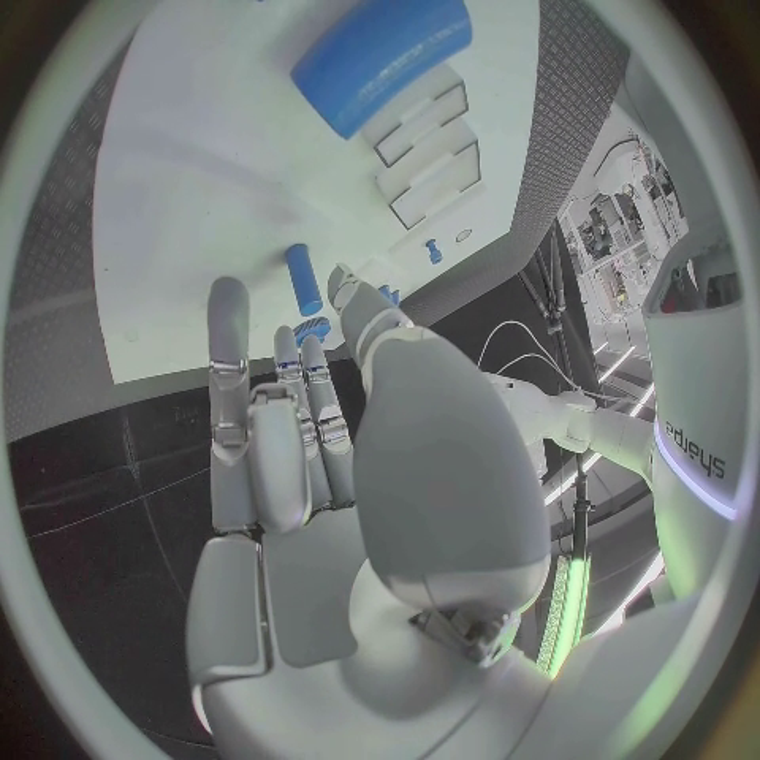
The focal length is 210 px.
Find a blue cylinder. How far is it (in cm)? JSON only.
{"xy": [301, 276], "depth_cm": 12.8}
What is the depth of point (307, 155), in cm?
8.7
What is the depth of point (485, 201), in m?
0.180
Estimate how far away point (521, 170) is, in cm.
14.3
